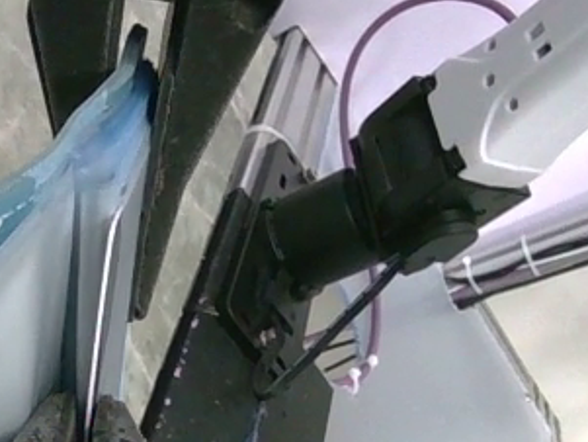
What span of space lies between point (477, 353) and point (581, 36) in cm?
50.3

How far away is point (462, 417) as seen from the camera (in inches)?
29.62

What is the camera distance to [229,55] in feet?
0.529

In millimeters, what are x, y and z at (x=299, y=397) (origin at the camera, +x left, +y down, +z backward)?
(-3, 105, -502)

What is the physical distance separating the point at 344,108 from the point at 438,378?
24.4cm

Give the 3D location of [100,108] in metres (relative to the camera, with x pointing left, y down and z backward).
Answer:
(0.034, -0.020, -0.148)

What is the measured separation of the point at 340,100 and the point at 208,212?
0.323 meters

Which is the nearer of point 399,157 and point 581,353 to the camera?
point 399,157

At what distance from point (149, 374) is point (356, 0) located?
0.470 m

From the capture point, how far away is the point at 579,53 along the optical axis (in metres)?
0.414

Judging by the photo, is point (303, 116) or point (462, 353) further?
point (462, 353)

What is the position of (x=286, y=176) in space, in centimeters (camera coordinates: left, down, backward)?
(0.8, -2.9, -60.1)

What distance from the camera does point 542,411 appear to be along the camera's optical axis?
0.996 metres

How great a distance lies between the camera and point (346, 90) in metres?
0.759

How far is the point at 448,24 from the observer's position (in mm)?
765

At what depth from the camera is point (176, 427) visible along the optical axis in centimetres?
39.2

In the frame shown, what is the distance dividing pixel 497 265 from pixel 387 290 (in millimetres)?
180

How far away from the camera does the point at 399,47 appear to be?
0.784m

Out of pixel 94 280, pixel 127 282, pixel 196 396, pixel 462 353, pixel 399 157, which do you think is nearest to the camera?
pixel 94 280

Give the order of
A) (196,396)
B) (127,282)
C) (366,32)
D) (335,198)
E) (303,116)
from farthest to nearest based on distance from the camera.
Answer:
(366,32) → (303,116) → (335,198) → (196,396) → (127,282)

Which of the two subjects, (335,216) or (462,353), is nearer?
(335,216)

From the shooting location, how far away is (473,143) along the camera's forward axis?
44.8cm

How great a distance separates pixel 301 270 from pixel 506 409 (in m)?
0.436
